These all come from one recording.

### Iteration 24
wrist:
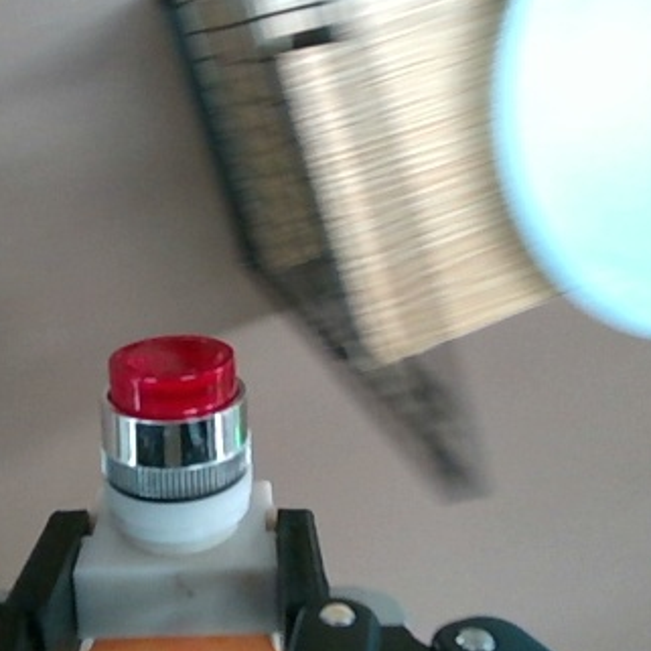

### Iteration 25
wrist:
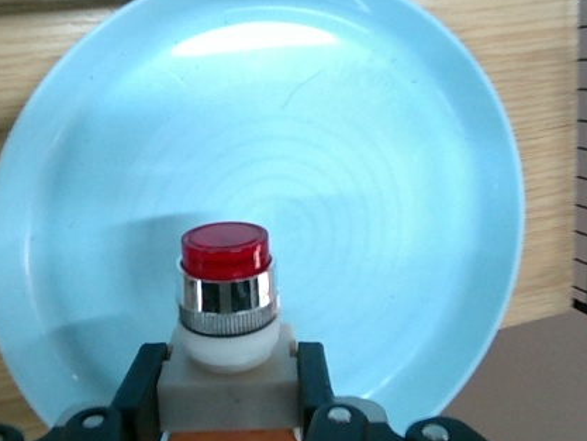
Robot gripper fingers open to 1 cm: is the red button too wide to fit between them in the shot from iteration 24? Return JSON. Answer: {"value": true}
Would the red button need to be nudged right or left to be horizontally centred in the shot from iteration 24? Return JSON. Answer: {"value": "right"}
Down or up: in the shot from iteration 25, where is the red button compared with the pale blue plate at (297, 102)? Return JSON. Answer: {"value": "down"}
